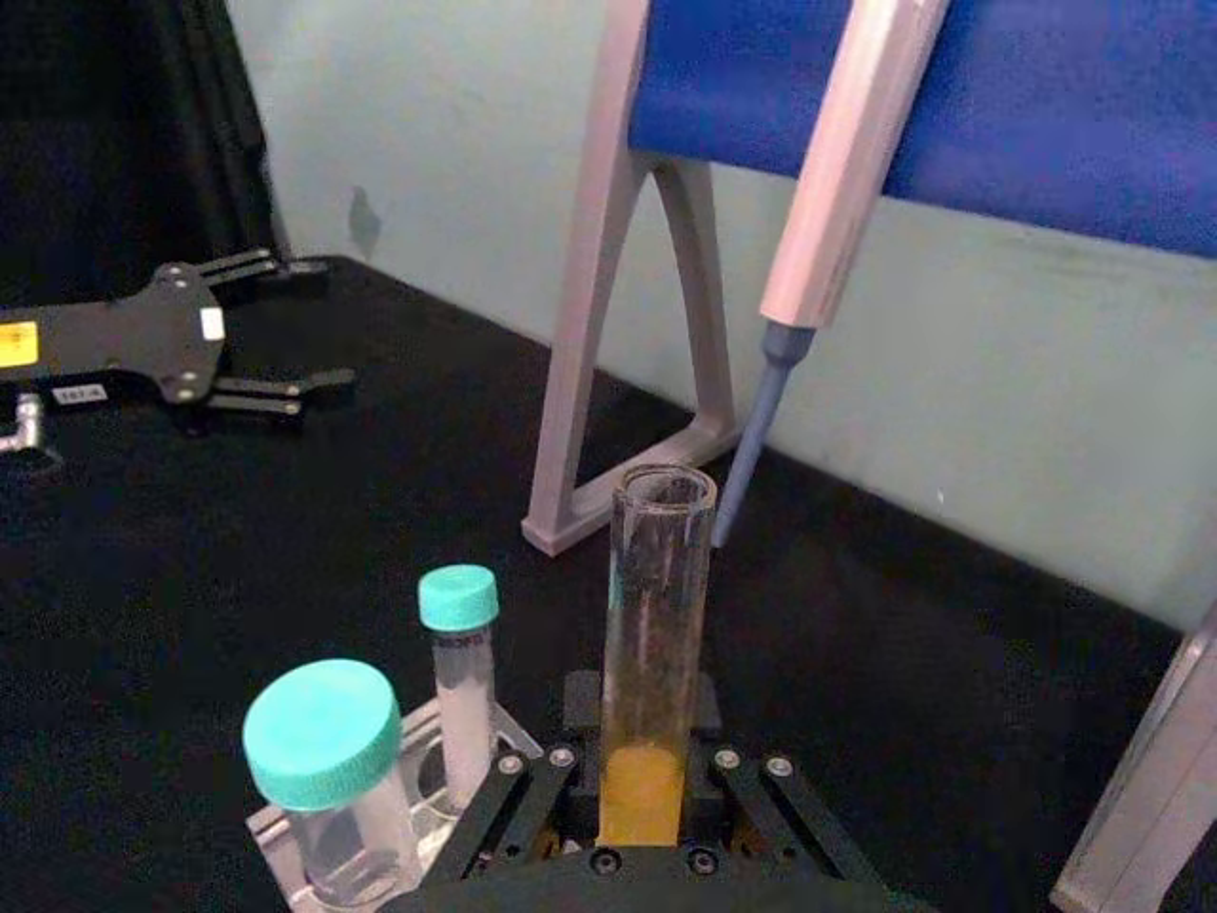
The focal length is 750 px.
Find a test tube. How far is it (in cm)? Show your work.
Location: (666, 636)
Edges: (606, 651), (697, 661)
Size in pixels = sqrt((697 - 606)^2 + (661 - 651)^2) = 92 px
Physical size ≈ 1.6 cm
Depth = focal length * physical size / size in pixels = 750 * 1.6 / 92 = 13.0 cm
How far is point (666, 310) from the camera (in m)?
0.52
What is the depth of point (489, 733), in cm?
21.8
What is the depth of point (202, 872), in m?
0.26
